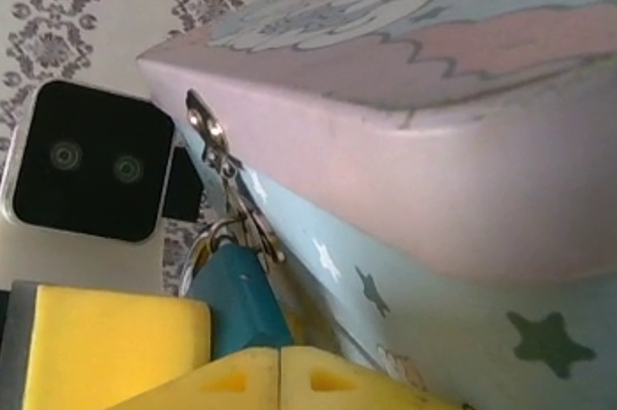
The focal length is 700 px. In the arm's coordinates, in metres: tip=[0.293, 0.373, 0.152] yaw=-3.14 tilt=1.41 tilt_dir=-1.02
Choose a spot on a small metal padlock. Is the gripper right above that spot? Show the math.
Small metal padlock: pixel (243, 306)
Going straight down, the gripper lands: right of the picture
Offset right in the picture ≈ -0.012 m
Offset up in the picture ≈ 0.014 m
Picture right, in the arm's axes = (cos(yaw), sin(yaw)) = (cos(-3.14), sin(-3.14)) = (-1.000, -0.002)
Picture up, in the arm's axes = (-sin(yaw), cos(yaw)) = (0.002, -1.000)
Move = offset right · picture right + offset up · picture up = -0.012 · (-1.000, -0.002) + 0.014 · (0.002, -1.000) = (0.012, -0.014) m
Goal = tip + move = (0.293, 0.373) + (0.012, -0.014) = (0.305, 0.359) m
Length of the move = √(0.012² + (-0.014)²) = 0.018 m
Lined up (within 0.02 m)? 0.018 < 0.02, so yes
